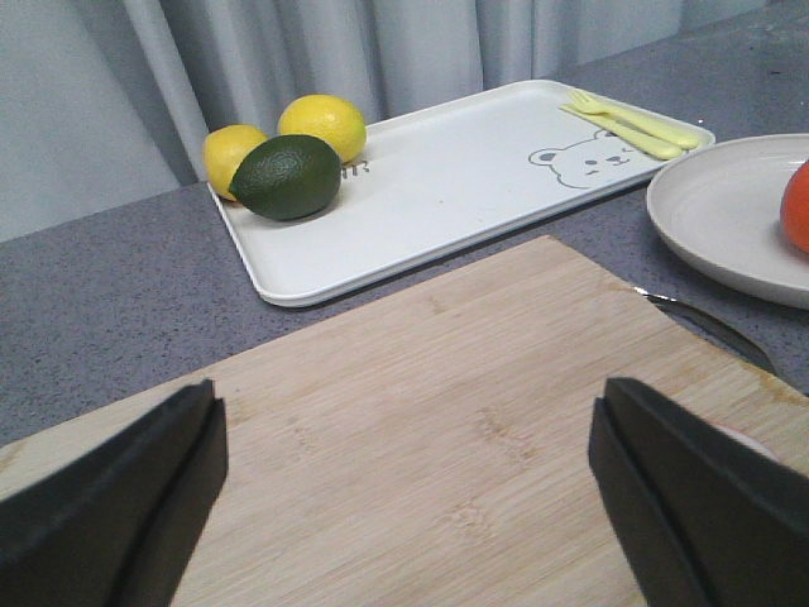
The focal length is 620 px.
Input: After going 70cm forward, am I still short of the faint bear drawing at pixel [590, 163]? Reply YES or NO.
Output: NO
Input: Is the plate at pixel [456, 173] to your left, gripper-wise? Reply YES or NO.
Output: NO
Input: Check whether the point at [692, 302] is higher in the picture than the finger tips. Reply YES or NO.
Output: YES
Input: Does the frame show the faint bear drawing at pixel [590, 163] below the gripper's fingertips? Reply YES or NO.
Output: NO
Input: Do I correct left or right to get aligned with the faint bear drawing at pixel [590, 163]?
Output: right
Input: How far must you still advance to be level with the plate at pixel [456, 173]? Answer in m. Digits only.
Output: 0.421
